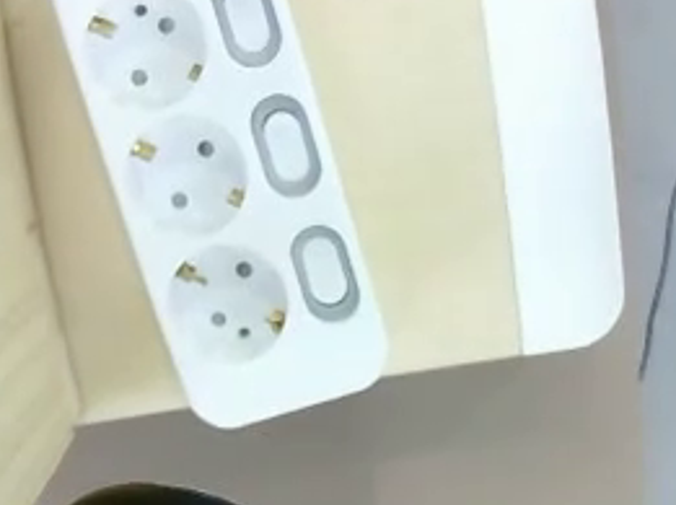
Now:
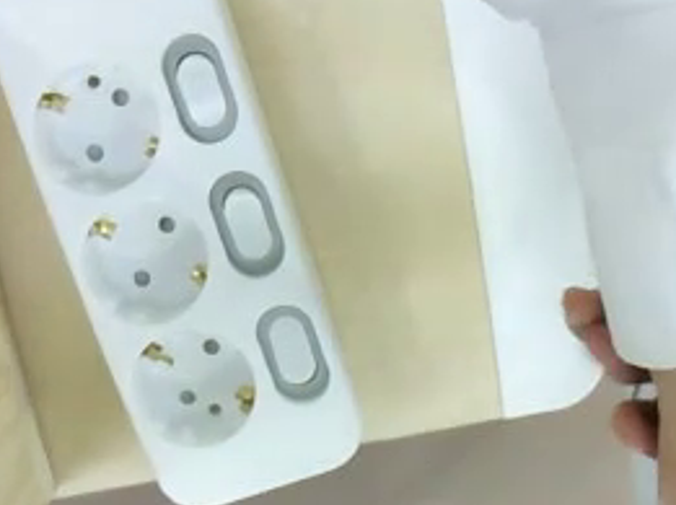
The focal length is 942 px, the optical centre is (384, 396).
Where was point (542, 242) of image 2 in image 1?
[566, 186]
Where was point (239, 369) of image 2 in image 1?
[272, 289]
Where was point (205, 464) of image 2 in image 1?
[235, 381]
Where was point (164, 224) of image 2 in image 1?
[203, 148]
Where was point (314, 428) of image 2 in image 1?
[343, 346]
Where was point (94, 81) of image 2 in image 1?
[141, 10]
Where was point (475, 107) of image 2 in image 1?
[502, 52]
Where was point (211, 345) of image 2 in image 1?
[243, 268]
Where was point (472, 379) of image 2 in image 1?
[493, 315]
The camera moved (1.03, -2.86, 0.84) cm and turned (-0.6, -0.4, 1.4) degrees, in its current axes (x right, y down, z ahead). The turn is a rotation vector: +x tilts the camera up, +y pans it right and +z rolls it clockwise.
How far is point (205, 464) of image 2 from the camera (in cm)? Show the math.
Match in image 1: (235, 381)
Lens distortion: small
Corrected for the turn = (235, 381) rotated by (0.6, 0.4, -1.4) degrees = (241, 375)
Disparity in y = 375 - 464 = -89 px
Pixels from centre = 375 - 396 = -21 px
Depth = (focal length * move down - pixels from centre * move ahead) / disparity = (942 * (-2.86) - (-21) * 0.84) / (-89) = (-2694.12 - (-17.64)) / (-89) = -2676.48 / (-89) = 30.1 cm
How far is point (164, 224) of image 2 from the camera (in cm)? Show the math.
Match in image 1: (203, 148)
Lens distortion: too large to triangulate
Estimated depth: about 27.1 cm
